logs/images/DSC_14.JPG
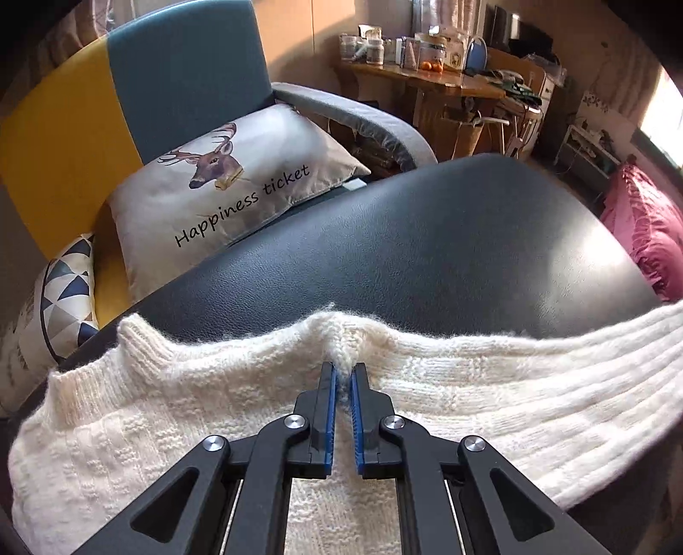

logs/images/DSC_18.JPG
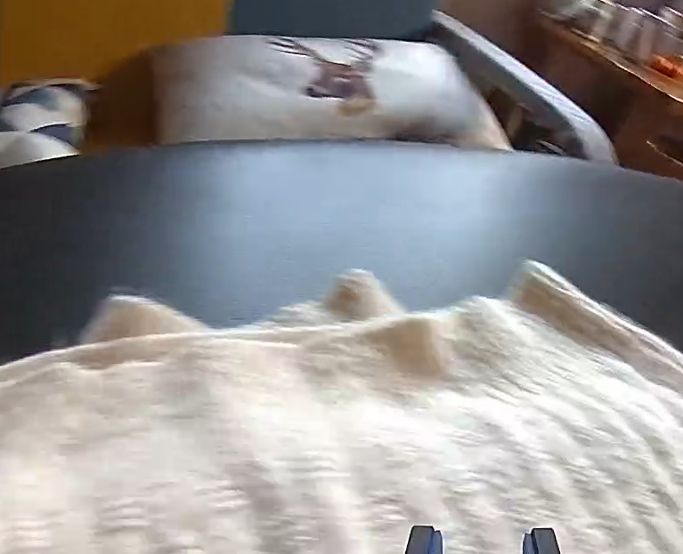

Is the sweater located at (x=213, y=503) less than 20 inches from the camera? Yes.
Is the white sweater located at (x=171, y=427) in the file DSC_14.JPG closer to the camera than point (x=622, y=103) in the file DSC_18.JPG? Yes.
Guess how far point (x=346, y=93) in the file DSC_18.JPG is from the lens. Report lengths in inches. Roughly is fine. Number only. 29
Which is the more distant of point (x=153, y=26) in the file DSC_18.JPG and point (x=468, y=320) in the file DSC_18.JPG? point (x=153, y=26) in the file DSC_18.JPG
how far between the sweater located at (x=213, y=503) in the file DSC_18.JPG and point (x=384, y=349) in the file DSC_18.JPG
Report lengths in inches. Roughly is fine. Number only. 4
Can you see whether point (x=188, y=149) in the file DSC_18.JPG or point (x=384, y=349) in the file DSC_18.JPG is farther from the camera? point (x=188, y=149) in the file DSC_18.JPG
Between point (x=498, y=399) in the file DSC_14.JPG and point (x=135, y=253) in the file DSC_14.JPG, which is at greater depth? point (x=135, y=253) in the file DSC_14.JPG
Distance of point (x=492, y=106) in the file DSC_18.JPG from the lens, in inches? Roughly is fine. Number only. 34
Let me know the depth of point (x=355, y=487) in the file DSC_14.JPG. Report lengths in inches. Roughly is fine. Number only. 4
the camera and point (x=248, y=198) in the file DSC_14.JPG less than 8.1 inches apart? No.
